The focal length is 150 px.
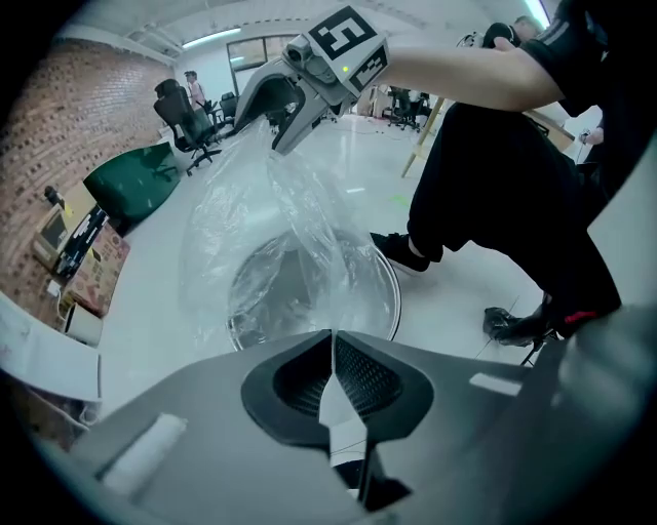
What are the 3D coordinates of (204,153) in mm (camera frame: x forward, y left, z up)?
(1386, 1567, 1296)

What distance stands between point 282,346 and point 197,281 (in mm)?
716

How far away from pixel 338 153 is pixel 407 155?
0.747 m

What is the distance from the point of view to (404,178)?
3.372 ft

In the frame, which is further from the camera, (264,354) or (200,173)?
(200,173)

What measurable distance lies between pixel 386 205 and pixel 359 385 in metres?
0.876

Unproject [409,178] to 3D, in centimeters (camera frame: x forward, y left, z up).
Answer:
(103.1, -59.0, 59.6)

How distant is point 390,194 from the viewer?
890 millimetres

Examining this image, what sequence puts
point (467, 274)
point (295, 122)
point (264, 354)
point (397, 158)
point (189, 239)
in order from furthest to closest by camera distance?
point (397, 158), point (189, 239), point (467, 274), point (295, 122), point (264, 354)

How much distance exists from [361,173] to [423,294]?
0.945 metres

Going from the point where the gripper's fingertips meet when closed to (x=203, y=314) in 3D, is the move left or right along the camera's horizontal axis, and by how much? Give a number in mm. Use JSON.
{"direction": "left", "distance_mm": 483}

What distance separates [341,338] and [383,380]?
0.131 feet

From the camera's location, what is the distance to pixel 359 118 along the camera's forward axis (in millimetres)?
3191

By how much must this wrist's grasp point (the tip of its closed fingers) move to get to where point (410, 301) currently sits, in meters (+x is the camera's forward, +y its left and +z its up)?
(0.386, -0.267, -0.102)

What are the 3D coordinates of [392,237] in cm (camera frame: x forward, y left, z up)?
(54.1, -22.4, 7.3)

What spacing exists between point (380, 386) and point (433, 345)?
19.73 inches

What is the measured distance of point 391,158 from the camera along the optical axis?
129.4 centimetres

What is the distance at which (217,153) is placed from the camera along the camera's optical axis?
4.927 feet

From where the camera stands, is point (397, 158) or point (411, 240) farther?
point (397, 158)

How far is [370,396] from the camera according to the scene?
2.71 inches

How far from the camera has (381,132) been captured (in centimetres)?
208.7

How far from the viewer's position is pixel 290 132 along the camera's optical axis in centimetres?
15.5

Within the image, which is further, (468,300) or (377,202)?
(377,202)

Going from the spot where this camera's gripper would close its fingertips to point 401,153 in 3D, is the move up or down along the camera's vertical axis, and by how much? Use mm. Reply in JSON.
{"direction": "up", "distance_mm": 1196}

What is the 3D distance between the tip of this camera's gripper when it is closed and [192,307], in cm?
68.0

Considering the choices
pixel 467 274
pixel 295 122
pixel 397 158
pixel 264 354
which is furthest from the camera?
pixel 397 158

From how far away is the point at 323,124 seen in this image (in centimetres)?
254.8
